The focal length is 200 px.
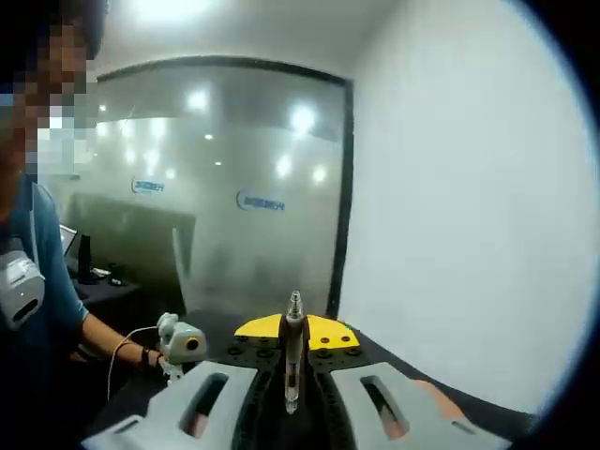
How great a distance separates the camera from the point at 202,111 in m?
0.954

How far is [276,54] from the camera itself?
40.71 inches

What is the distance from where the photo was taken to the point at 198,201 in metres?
0.917

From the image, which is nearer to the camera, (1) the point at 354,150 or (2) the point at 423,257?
(2) the point at 423,257

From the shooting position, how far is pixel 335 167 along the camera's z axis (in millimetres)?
1104

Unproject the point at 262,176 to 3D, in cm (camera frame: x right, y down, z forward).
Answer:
(-18.4, -24.7, 100.2)

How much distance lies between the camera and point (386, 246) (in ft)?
2.252

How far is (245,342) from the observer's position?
0.073 metres

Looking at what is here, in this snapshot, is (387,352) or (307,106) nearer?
(387,352)

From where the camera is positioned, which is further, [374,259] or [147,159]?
[147,159]

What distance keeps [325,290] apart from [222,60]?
5.604 feet

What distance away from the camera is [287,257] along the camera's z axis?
0.990 metres

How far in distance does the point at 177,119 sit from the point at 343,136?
1.035 meters

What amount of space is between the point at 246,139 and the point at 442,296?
1115 millimetres

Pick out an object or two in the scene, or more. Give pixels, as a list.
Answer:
- frosted glass partition (216, 197)

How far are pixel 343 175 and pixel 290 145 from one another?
34.8cm

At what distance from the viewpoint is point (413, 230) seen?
55.7cm

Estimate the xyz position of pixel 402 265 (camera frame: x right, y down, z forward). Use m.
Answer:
(0.345, 0.136, 0.581)
